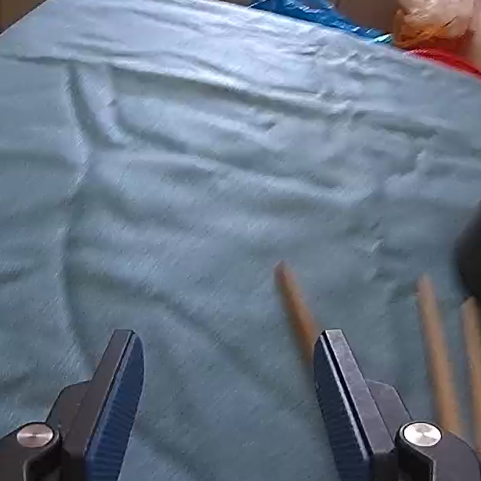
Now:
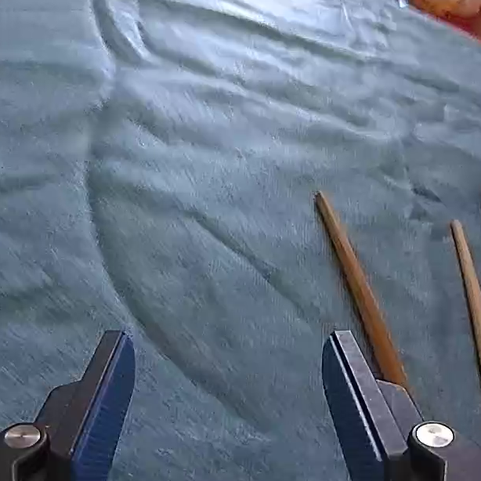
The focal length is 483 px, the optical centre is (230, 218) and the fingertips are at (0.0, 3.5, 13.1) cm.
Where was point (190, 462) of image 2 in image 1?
out of view
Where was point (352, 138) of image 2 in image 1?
[319, 202]
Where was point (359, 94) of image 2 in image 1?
[329, 153]
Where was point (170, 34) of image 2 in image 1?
[141, 109]
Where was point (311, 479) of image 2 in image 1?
out of view
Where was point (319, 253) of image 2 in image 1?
[278, 325]
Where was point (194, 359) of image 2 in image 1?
[158, 435]
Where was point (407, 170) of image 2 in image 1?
[374, 229]
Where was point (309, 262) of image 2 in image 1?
[268, 335]
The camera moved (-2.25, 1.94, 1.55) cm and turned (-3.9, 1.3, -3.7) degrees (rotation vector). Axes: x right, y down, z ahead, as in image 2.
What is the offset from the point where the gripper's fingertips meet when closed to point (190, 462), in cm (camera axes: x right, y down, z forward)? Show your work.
In image 1: out of view, so can't triangulate
Estimated depth ~ 12.4 cm
Right of the camera ~ -1.1 cm
Down from the camera ~ 6.9 cm
From the fingertips = (right, down, depth) - fingertips = (-1.1, 6.9, 12.4) - (0.0, 3.5, 13.1) = (-1.1, 3.4, -0.7) cm
Would the fingertips close on that exact spot? no
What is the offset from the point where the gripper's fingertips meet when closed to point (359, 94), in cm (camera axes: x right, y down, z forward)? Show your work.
In image 1: (329, 153)
Lens distortion: too large to triangulate
Estimated depth ~ 30.3 cm
Right of the camera ~ 8.6 cm
Down from the camera ~ -8.2 cm
From the fingertips = (right, down, depth) - fingertips = (8.6, -8.2, 30.3) - (0.0, 3.5, 13.1) = (8.6, -11.7, 17.2) cm
Would the fingertips close on that exact spot? no
